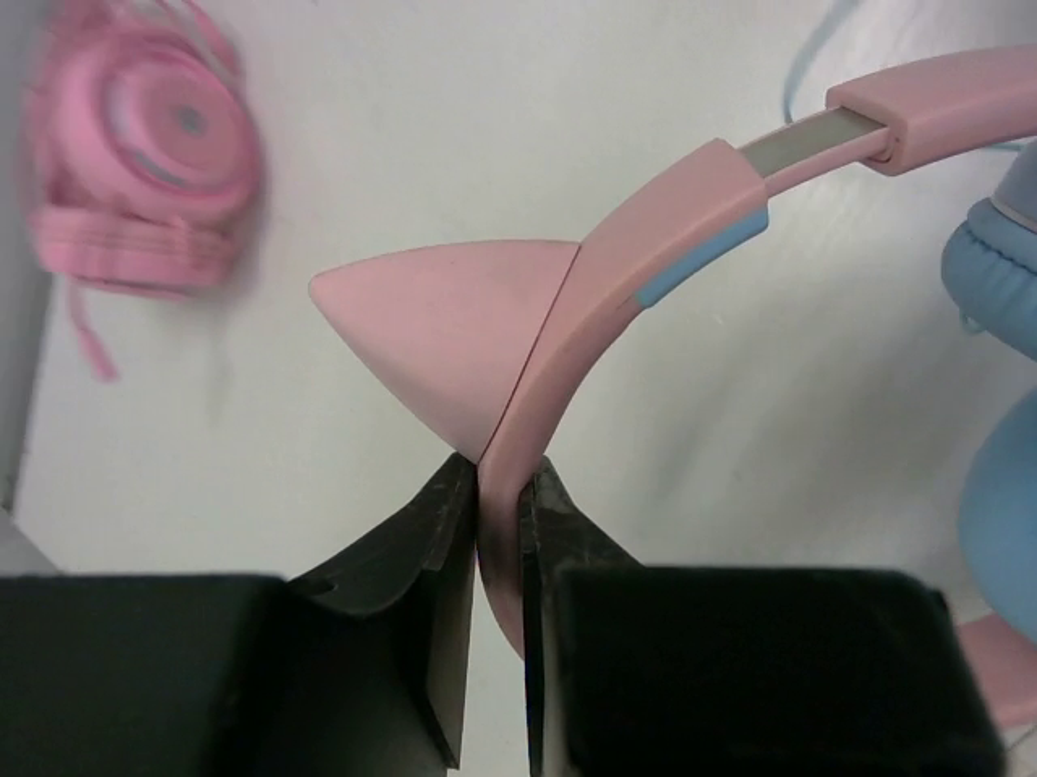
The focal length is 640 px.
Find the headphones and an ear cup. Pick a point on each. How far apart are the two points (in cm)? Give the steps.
Headphones: pixel (141, 174), depth ~ 33.8 cm
Ear cup: pixel (992, 251), depth ~ 11.2 cm
Gap across the image ~ 30.5 cm
Depth gap = 33.8 - 11.2 = 22.6 cm
Straight-line distance = sqrt(gap across the image**2 + depth gap**2) = sqrt(30.5**2 + 22.6**2) = 38.0 cm
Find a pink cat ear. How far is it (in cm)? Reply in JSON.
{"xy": [444, 319], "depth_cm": 11.9}
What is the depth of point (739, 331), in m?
0.302
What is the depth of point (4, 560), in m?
0.699
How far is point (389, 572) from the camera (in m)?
0.080
